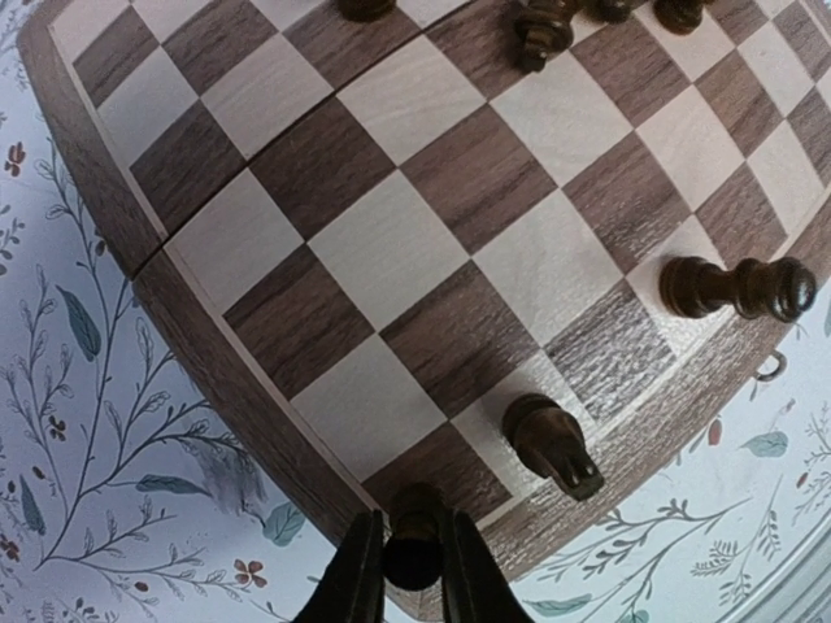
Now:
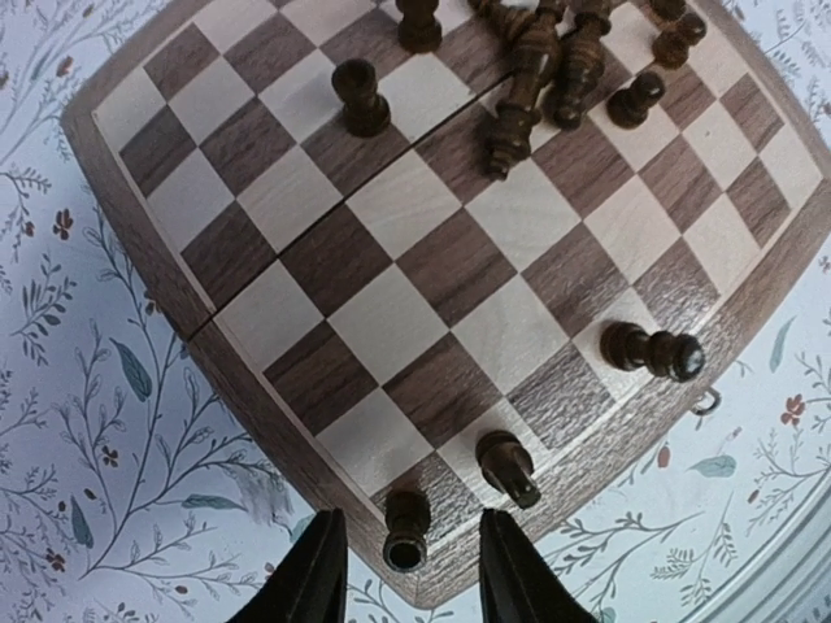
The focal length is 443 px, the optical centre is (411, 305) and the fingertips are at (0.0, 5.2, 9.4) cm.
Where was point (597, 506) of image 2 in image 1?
[640, 493]
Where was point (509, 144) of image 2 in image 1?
[548, 24]
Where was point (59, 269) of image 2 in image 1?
[7, 210]
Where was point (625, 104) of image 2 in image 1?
[676, 2]
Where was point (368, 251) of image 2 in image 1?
[363, 154]
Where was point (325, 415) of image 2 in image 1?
[303, 372]
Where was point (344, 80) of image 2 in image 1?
out of view
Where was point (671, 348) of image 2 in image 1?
[776, 275]
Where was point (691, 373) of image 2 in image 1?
[801, 307]
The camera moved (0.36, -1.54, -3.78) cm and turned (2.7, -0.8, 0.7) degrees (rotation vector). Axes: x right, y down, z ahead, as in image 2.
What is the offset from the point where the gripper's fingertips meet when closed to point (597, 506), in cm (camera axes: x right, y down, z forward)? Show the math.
Match in image 1: (640, 493)
Lens distortion: too large to triangulate
Depth by eye ≈ 17.1 cm
Right of the camera ≈ 8.3 cm
Down from the camera ≈ 8.9 cm
From the fingertips = (right, down, depth) − fingertips = (8.3, 8.9, 17.1) − (0.0, 5.2, 9.4) = (8.3, 3.7, 7.7) cm
Between the fingers? no
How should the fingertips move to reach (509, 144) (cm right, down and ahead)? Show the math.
Match in image 1: (548, 24)
Lens distortion: too large to triangulate
Depth by eye ≈ 13.4 cm
Right of the camera ≈ 3.1 cm
Down from the camera ≈ -5.2 cm
From the fingertips = (right, down, depth) − fingertips = (3.1, -5.2, 13.4) − (0.0, 5.2, 9.4) = (3.1, -10.4, 4.0) cm
Between the fingers? no
